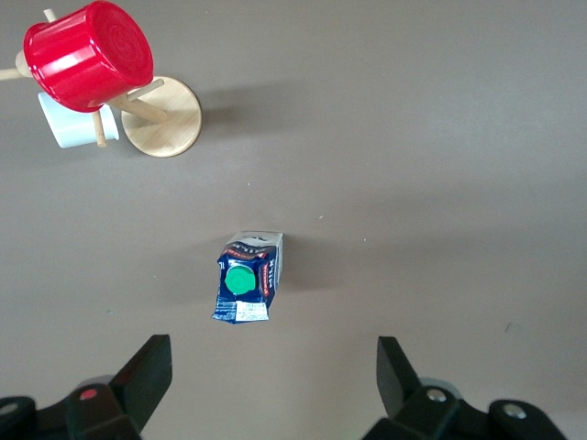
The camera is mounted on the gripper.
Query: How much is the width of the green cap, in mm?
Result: 34 millimeters
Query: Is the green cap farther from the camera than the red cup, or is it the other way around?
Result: the green cap
